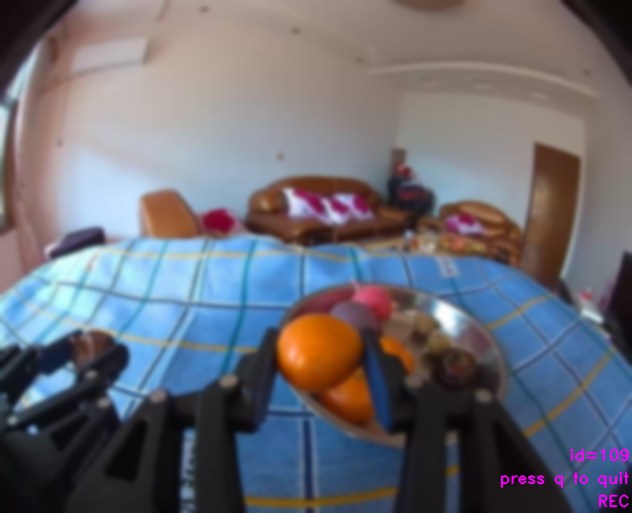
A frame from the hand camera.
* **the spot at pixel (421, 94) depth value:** 3326 millimeters
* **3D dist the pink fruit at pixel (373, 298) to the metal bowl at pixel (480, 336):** 137 millimeters
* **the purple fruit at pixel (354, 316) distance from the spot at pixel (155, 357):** 216 millimeters
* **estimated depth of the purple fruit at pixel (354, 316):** 229 millimeters
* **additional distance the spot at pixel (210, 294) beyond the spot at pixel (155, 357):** 107 millimeters
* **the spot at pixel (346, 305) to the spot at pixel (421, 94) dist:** 4931 millimeters
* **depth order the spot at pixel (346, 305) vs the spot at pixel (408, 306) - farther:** the spot at pixel (408, 306)
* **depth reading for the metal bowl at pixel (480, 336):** 227 millimeters
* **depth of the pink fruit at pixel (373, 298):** 269 millimeters
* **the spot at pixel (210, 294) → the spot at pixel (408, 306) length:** 270 millimeters
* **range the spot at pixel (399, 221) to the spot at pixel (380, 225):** 468 millimeters
